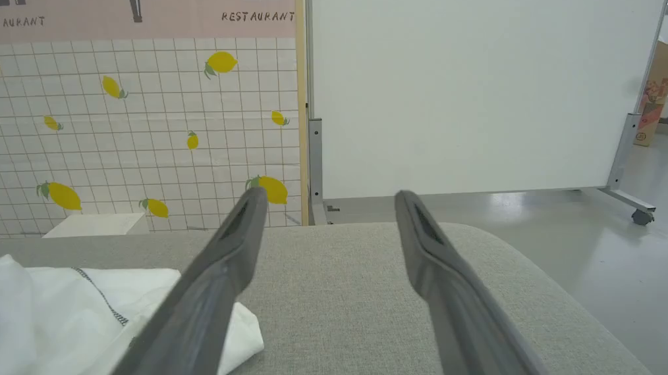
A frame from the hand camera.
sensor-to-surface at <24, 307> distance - 0.198 m
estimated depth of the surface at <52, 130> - 0.784 m
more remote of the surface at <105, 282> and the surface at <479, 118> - the surface at <479, 118>
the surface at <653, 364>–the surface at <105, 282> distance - 0.989 m
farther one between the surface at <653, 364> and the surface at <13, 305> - the surface at <653, 364>
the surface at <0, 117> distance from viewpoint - 0.754 m
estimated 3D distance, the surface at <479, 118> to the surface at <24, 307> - 1.155 m
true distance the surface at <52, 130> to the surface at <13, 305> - 0.825 m
